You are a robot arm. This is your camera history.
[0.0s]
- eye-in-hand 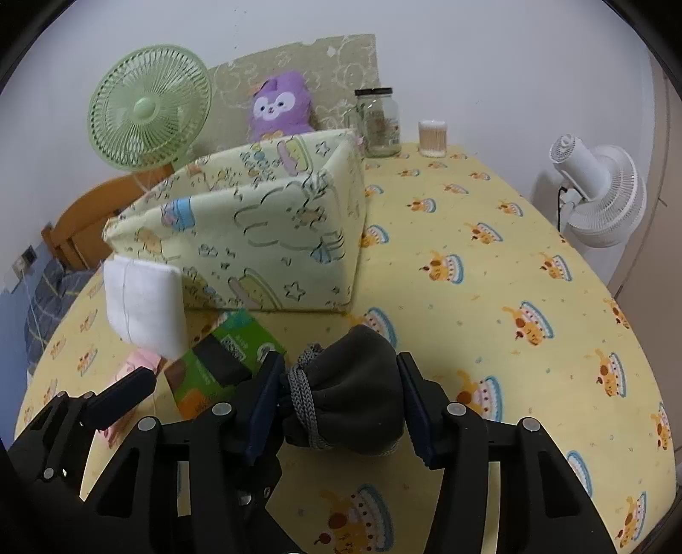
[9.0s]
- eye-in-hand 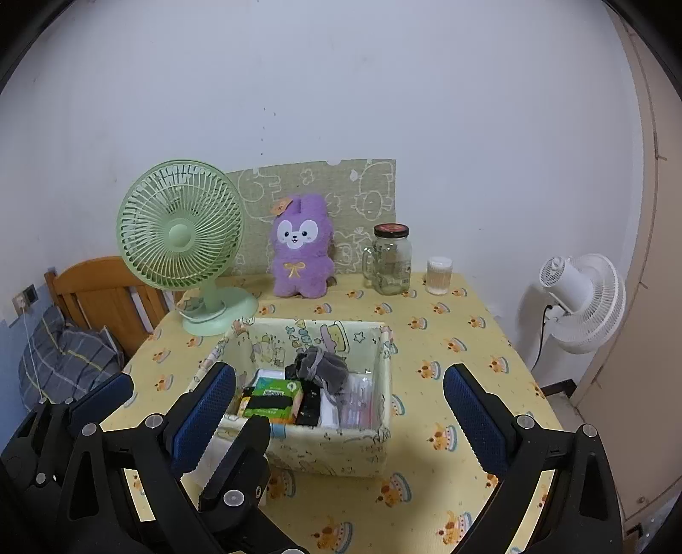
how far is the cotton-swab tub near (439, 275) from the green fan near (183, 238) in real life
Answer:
about 19.2 inches
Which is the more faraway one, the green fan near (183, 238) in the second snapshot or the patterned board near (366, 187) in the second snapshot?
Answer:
the patterned board
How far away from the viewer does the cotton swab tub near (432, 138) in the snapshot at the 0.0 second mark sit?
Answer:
about 16.4 inches
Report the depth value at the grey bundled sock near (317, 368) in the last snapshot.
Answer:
about 10.9 inches
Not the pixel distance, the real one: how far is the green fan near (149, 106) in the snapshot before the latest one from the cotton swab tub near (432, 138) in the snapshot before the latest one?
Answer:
about 19.3 inches
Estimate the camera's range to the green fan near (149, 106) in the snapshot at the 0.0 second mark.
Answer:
about 9.1 inches
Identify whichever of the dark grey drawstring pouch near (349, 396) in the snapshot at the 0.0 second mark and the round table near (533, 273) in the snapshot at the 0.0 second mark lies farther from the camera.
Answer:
the round table
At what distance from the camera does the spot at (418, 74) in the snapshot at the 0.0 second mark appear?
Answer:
about 16.2 inches
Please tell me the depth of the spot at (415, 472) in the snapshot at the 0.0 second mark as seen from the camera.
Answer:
about 4.0 inches
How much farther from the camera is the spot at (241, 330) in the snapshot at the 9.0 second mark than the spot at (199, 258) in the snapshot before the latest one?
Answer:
6.5 inches
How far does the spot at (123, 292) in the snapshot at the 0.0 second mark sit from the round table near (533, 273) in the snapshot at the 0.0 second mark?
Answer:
about 13.1 inches
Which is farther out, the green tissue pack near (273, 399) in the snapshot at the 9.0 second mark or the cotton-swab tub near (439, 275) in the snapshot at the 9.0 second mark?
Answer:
the cotton-swab tub
